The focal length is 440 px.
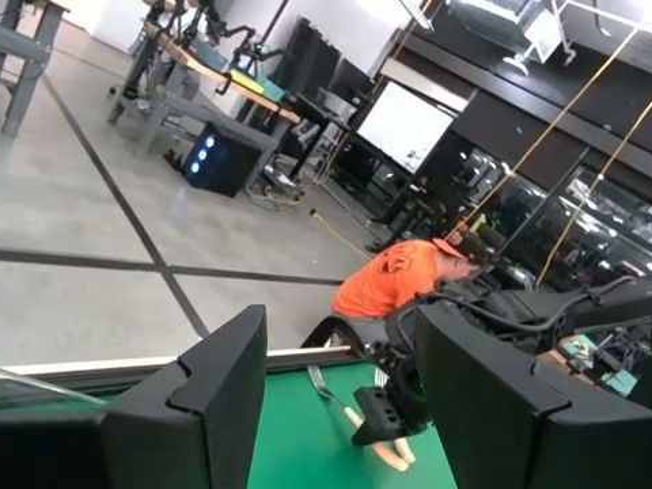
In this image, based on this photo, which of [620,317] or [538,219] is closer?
[620,317]

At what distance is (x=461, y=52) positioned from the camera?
5.313 m

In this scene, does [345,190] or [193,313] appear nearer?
[193,313]

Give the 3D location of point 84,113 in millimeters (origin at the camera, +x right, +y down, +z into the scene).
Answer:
(-1866, -1015, 3286)

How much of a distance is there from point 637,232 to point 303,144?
3.510 metres

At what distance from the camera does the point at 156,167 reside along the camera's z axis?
10.648ft

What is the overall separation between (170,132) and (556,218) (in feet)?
12.782

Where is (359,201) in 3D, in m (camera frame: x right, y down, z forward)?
(0.418, -0.549, 5.707)

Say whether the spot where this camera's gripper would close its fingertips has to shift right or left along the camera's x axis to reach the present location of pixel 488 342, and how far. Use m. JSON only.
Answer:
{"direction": "right", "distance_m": 0.027}

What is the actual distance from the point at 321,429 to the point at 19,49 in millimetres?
2384

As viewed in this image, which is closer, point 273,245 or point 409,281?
point 409,281

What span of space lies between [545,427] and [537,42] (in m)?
5.514

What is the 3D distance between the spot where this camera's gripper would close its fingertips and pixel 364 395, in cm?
44.5

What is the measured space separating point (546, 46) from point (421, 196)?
2.069 metres

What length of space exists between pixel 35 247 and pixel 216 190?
6.099 feet

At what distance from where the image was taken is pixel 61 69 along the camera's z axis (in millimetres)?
3804

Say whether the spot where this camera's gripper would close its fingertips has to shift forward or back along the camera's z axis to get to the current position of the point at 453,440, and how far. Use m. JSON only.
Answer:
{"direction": "back", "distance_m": 0.024}

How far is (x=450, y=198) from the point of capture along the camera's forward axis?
456.9 centimetres

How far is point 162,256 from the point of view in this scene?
2.297m

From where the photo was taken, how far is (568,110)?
475.3 cm

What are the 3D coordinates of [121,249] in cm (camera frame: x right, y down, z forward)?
(-101.4, 2.4, 211.8)

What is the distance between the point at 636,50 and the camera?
4423mm

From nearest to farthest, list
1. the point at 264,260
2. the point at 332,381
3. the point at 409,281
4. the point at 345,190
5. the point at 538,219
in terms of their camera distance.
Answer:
1. the point at 332,381
2. the point at 409,281
3. the point at 264,260
4. the point at 538,219
5. the point at 345,190

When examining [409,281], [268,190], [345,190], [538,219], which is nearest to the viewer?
[409,281]

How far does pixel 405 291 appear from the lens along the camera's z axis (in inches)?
89.76

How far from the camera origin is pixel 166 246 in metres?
2.397

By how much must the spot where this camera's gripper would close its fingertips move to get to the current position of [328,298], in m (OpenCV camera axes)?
(0.006, 0.363, 3.037)
